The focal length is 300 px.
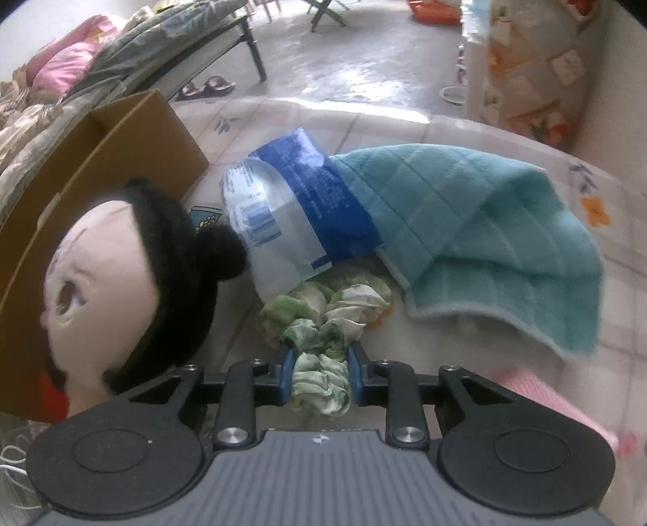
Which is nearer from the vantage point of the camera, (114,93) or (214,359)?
(214,359)

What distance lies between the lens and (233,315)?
0.206 meters

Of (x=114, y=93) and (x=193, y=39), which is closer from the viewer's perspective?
(x=114, y=93)

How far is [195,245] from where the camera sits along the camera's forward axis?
152 millimetres

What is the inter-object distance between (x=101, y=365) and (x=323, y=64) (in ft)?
4.899

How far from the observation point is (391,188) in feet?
0.584

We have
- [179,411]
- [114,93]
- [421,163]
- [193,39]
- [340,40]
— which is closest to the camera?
[179,411]

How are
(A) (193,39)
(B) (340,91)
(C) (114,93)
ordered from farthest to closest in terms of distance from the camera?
1. (B) (340,91)
2. (A) (193,39)
3. (C) (114,93)

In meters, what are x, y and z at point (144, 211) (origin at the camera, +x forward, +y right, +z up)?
(0.148, -0.101, 0.037)

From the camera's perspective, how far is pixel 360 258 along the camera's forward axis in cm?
19.1

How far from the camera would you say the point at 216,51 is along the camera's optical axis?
0.919 metres

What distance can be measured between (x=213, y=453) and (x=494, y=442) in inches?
2.51

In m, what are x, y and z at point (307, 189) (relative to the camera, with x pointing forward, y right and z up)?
(0.166, -0.008, 0.049)

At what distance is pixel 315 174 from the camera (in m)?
0.171

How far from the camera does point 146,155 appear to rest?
0.235 meters

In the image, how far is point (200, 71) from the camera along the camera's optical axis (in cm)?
90.6

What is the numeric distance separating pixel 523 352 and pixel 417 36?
1749mm

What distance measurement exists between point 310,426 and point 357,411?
2.9 centimetres

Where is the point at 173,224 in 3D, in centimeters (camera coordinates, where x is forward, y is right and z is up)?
(15.2, -8.2, 2.9)

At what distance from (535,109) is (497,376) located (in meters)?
0.458

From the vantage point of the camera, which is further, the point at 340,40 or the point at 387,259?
the point at 340,40

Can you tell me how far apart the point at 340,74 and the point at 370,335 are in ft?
4.226

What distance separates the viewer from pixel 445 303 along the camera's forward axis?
15.9cm
